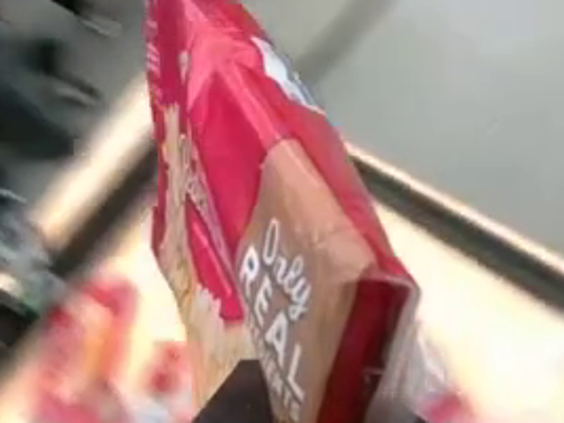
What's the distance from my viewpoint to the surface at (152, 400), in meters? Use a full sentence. The surface at (152, 400) is at a depth of 0.609 meters.
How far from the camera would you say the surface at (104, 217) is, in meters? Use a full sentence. The surface at (104, 217) lies at roughly 0.802 meters from the camera.
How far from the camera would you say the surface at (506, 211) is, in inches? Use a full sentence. From the viewpoint of this photo, the surface at (506, 211) is 60.0 inches away.
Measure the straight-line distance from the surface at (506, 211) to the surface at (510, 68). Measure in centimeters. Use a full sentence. Between the surface at (506, 211) and the surface at (510, 68), the distance is 41.5 centimeters.
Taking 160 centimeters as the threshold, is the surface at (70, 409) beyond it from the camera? No
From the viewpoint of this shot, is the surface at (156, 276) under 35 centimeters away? No
